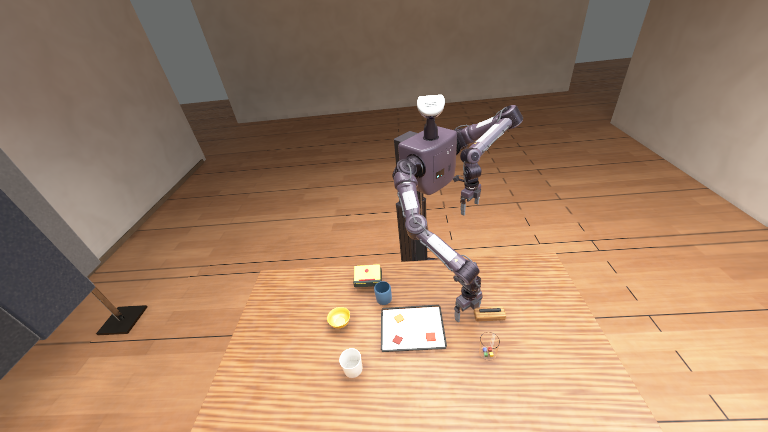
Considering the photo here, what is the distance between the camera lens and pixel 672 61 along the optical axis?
3.562 meters

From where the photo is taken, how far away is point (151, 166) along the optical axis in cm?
401.6

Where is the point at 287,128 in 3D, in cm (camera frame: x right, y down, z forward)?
(-177.7, -161.1, 590.3)

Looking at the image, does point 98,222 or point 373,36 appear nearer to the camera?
point 98,222

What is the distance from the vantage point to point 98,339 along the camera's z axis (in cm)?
251.9

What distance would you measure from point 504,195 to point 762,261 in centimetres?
199.0

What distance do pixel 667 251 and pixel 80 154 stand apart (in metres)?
5.411

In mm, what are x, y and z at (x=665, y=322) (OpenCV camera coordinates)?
(1891, 716, 2153)

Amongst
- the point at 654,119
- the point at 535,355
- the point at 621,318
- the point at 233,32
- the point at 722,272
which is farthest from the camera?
the point at 233,32

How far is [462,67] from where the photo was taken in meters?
5.753

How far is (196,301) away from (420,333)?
2.233 metres

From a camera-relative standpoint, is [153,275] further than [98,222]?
No

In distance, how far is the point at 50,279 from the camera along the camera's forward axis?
196.6 centimetres

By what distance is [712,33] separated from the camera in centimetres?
309.2

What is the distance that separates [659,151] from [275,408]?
478.2cm

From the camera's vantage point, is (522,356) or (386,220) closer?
(522,356)

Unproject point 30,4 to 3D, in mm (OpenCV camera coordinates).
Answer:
(-3091, -1849, 2803)

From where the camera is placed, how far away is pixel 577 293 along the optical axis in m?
1.465

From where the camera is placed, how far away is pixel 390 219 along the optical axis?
11.075 ft

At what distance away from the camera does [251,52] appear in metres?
5.653

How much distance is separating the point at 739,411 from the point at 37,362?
4554mm

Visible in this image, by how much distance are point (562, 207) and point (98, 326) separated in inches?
169.47

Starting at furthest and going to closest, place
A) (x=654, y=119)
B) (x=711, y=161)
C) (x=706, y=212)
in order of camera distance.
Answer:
(x=654, y=119) > (x=711, y=161) > (x=706, y=212)
